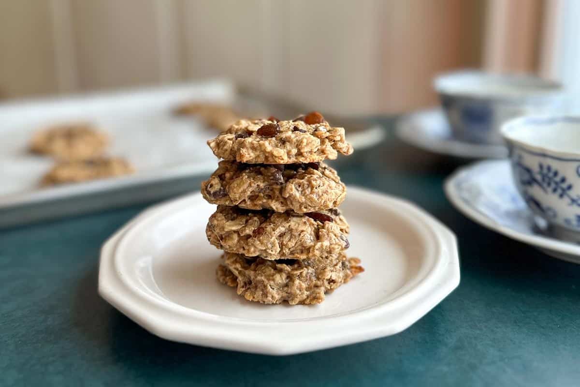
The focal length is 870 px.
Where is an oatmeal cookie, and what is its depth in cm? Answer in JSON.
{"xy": [286, 278], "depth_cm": 38.8}
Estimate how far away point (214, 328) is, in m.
0.341
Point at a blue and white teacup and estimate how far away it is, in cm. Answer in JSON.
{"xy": [492, 101], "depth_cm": 60.8}
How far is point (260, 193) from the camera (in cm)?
38.0
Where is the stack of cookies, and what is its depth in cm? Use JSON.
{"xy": [279, 209], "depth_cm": 37.8}
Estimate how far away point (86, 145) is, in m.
0.700
